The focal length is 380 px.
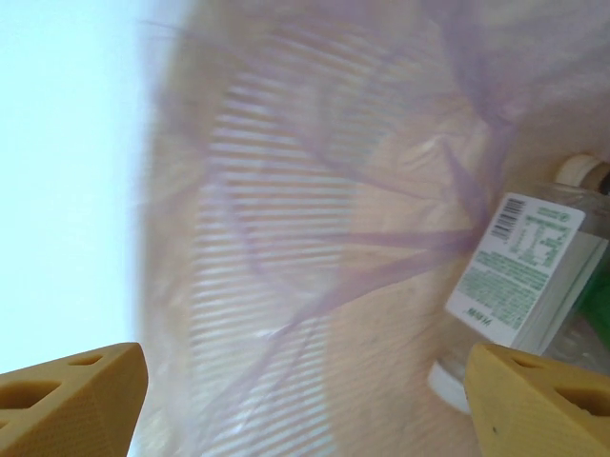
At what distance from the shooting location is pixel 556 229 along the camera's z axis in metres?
0.220

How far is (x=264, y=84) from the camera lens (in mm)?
127

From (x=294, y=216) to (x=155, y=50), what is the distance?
8.9cm

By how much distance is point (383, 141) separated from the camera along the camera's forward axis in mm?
176

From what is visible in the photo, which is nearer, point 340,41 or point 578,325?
point 340,41

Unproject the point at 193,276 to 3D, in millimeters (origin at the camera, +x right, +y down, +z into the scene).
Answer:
(-47, 22, 161)

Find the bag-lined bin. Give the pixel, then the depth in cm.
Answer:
[315, 248], 18.9 cm

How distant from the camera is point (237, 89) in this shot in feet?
0.414

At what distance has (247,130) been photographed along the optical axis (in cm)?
14.1

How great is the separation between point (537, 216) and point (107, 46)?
9.49 inches

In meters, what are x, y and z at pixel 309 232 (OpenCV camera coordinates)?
(0.003, 0.003, 0.184)

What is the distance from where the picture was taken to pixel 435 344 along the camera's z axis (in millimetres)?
272

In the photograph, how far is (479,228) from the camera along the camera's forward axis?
0.264 metres

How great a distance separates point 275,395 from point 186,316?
71 millimetres

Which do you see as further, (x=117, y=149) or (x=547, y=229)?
(x=547, y=229)

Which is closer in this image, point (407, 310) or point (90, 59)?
point (90, 59)

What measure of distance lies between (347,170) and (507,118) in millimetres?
78

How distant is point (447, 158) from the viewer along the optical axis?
0.206 metres
